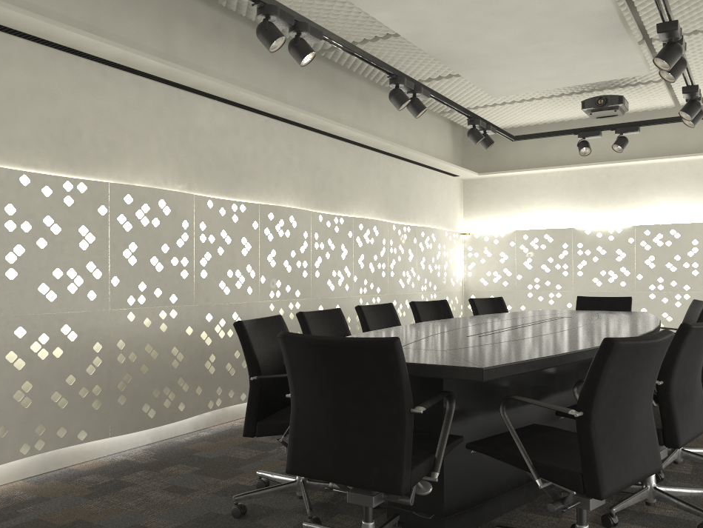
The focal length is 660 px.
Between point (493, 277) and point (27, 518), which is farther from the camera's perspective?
point (493, 277)

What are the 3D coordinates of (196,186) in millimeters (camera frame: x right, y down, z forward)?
(-935, -469, 3958)

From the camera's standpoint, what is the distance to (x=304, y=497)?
249 centimetres

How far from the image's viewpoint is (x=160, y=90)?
3.73 m

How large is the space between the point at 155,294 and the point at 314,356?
2.00m

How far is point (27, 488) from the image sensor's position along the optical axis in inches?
112

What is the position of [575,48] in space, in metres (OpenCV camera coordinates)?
(1.21, -1.17, 3.58)

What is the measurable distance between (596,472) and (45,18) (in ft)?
9.07

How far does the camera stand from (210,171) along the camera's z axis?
4.06 m

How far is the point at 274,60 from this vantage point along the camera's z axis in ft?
15.1

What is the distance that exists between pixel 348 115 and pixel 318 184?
0.77 m

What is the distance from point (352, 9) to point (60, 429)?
280 cm

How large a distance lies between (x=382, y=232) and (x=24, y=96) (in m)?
3.32

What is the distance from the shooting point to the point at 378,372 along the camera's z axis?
1853 millimetres

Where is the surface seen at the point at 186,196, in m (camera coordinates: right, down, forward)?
(-0.95, -0.39, 3.79)

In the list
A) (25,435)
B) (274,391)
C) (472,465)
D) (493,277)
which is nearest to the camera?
(472,465)

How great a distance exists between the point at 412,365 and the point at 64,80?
2.32m

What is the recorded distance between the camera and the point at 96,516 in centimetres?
252

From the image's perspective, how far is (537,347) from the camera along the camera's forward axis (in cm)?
244

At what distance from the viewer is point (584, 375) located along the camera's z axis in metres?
3.23

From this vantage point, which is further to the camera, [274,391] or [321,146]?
[321,146]

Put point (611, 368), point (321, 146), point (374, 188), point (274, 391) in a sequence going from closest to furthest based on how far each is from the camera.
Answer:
point (611, 368) < point (274, 391) < point (321, 146) < point (374, 188)

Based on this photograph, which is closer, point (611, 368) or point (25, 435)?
point (611, 368)
